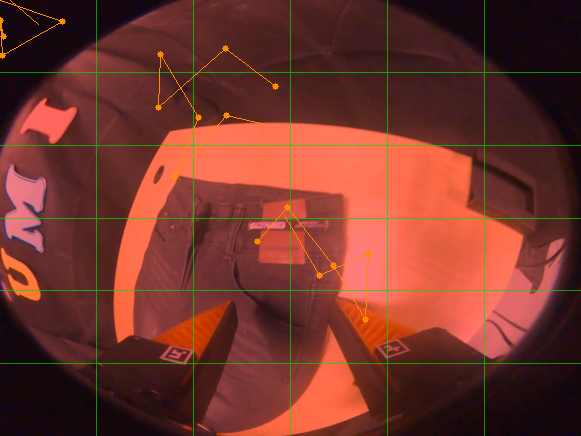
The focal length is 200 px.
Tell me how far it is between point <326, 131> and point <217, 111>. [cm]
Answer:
The segment joining point <326, 131> and point <217, 111> has a length of 74.2 centimetres.
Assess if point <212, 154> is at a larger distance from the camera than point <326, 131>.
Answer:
Yes.
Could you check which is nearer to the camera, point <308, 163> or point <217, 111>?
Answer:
Point <308, 163> and point <217, 111> differ in depth, and the closer of them is point <308, 163>.
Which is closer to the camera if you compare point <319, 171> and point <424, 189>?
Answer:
For point <319, 171> versus point <424, 189>, closer to the camera is point <424, 189>.
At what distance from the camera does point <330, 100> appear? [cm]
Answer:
As far as I can tell, point <330, 100> is 44.8 centimetres from the camera.
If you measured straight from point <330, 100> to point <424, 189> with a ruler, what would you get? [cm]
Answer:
The direct distance between point <330, 100> and point <424, 189> works out to 45.9 centimetres.
